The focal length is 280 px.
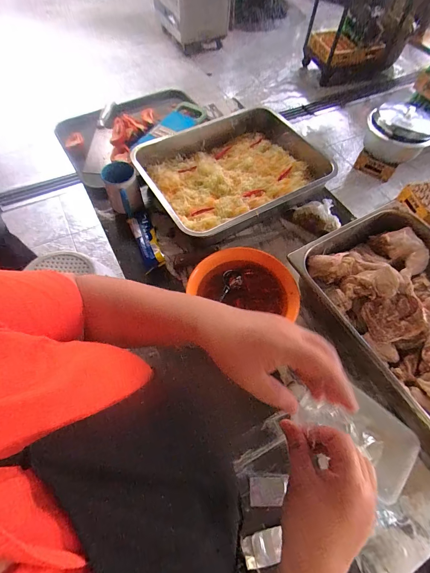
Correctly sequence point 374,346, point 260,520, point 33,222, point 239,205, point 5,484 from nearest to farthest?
point 5,484
point 260,520
point 374,346
point 239,205
point 33,222

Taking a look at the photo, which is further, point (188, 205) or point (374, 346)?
point (188, 205)

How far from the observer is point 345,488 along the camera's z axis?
9.24 inches

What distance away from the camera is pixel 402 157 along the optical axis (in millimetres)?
2068

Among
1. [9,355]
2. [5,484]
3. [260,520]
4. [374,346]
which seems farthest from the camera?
[374,346]

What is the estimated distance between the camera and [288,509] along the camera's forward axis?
9.88 inches

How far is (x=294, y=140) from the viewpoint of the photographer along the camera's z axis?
32.36 inches

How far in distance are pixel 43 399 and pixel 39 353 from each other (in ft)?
0.14

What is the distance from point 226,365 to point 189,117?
36.96 inches

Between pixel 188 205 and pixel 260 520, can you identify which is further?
pixel 188 205

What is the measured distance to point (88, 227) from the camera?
1.85 meters

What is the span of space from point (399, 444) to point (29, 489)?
50.4cm

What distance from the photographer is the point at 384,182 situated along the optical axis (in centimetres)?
218.2

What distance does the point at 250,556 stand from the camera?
16.48 inches

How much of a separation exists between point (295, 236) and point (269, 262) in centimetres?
16.8

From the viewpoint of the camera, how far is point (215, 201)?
72.1 centimetres

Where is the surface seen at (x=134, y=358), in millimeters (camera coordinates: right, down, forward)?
(-82, 73, 288)

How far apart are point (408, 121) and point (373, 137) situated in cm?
21.5

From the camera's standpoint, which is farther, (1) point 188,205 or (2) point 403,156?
(2) point 403,156

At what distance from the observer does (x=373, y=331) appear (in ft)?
1.71

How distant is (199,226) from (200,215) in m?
0.03

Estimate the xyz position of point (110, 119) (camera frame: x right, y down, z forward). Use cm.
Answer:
(-33.4, -53.6, 91.2)

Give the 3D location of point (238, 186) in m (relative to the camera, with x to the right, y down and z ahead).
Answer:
(0.062, -0.262, 0.744)
